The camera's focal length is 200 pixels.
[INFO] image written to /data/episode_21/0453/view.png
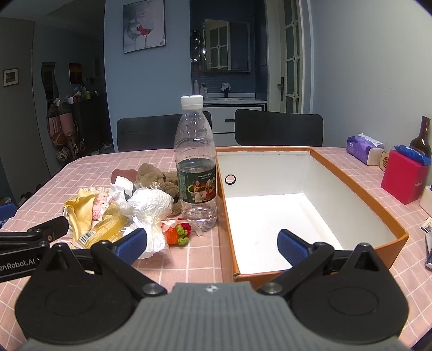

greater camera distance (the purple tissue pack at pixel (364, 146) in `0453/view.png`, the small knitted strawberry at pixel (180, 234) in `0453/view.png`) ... the purple tissue pack
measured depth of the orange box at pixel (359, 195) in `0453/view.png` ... 0.243 m
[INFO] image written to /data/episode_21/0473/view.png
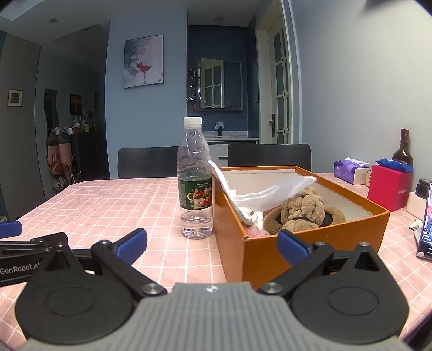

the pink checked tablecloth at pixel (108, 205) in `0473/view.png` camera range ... 0.522 m
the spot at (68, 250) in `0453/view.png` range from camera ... 0.077 m
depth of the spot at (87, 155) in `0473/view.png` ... 2.733 m
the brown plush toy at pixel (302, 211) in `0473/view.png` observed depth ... 0.255 m
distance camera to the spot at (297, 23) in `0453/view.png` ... 1.163 m
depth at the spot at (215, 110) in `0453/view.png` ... 1.971 m
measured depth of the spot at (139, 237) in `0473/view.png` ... 0.125 m
